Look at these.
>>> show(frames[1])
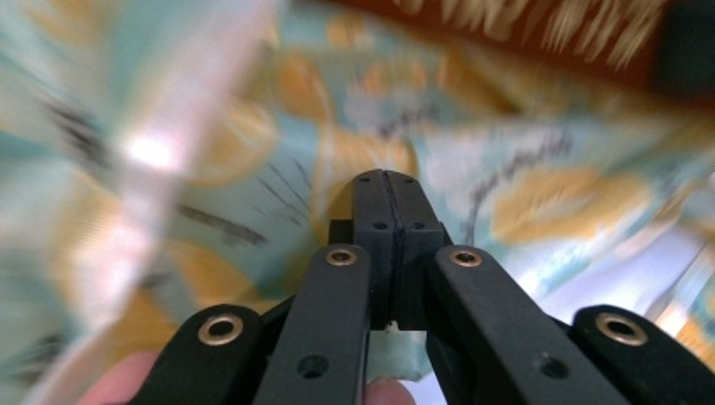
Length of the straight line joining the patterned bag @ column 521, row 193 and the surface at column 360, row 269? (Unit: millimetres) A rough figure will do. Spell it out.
one hundred six millimetres

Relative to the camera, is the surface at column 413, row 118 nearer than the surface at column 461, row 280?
no

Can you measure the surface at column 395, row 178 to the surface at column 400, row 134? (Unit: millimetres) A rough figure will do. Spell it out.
thirty-six millimetres

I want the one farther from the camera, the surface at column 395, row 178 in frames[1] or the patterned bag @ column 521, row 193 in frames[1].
the patterned bag @ column 521, row 193 in frames[1]

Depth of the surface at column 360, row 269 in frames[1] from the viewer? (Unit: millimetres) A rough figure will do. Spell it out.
seventy-three millimetres

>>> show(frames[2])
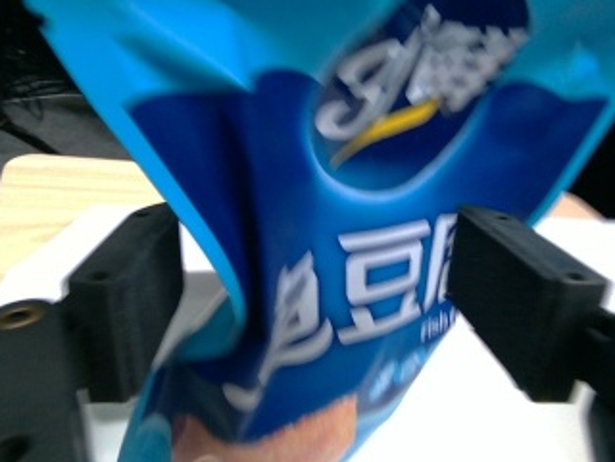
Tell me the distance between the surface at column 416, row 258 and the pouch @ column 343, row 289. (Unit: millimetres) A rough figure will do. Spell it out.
twenty-eight millimetres

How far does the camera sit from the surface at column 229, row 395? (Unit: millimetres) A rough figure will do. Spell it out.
one hundred three millimetres

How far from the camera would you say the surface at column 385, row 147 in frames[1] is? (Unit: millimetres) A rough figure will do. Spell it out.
one hundred forty-eight millimetres

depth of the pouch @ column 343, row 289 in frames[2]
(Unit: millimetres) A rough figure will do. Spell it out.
one hundred six millimetres

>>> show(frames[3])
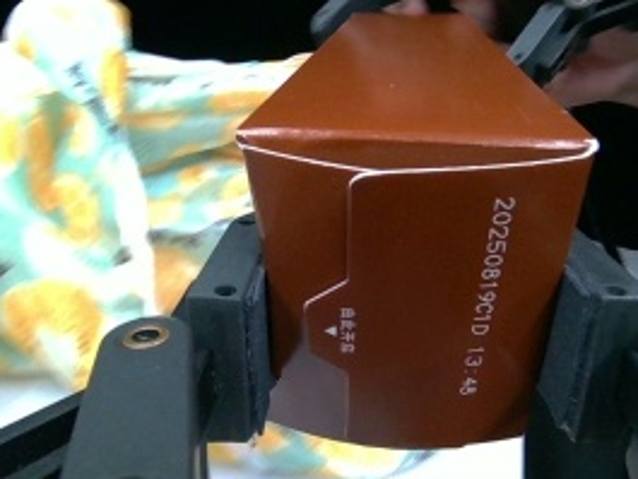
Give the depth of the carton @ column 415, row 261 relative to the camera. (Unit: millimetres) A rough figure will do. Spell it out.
seventy-eight millimetres

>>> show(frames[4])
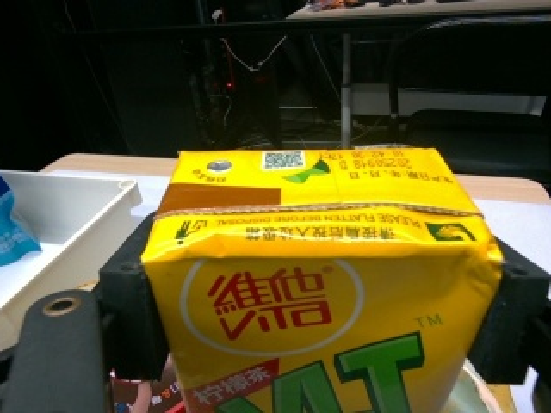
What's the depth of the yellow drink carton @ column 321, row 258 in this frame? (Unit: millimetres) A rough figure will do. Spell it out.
sixty-two millimetres

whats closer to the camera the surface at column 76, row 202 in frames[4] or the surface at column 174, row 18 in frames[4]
the surface at column 76, row 202 in frames[4]

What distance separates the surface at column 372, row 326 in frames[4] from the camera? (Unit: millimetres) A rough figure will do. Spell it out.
seventy millimetres

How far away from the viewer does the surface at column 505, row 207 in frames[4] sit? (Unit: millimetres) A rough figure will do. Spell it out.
four hundred twenty-one millimetres

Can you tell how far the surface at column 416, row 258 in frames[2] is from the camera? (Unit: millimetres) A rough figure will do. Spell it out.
one hundred twenty-two millimetres

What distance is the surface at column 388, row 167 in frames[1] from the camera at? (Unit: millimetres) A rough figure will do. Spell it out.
one hundred forty-six millimetres

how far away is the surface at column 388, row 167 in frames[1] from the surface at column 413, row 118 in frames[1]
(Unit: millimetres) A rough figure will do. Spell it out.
twenty-three millimetres

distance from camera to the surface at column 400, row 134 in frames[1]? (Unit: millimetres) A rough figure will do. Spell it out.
one hundred forty-eight millimetres

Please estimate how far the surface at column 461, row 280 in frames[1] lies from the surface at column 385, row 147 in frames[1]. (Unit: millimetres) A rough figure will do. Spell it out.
eighty-eight millimetres

